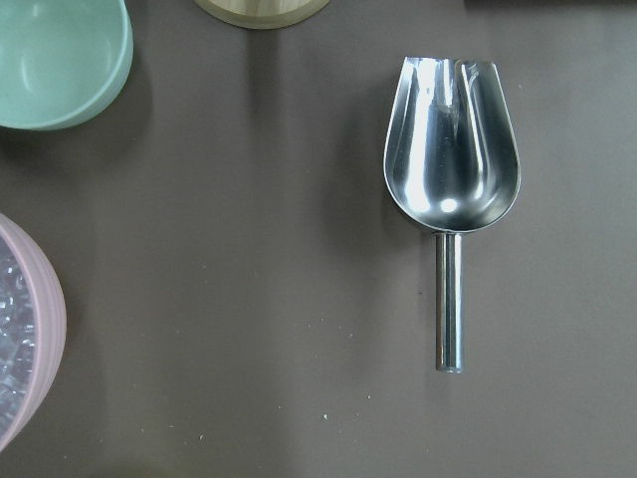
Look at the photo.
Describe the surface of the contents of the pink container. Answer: The contents look lumpy, clear and shiny, like many small translucent pieces.
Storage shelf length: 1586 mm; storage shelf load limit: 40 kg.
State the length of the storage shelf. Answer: The storage shelf is 1586 mm long.
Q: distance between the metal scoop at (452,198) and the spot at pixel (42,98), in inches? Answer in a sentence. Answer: Taking depth into account, the metal scoop at (452,198) and the spot at pixel (42,98) are 12.8 inches apart.
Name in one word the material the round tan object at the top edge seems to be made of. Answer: Wood
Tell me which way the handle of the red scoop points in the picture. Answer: The scoop is silver, and its handle points down.
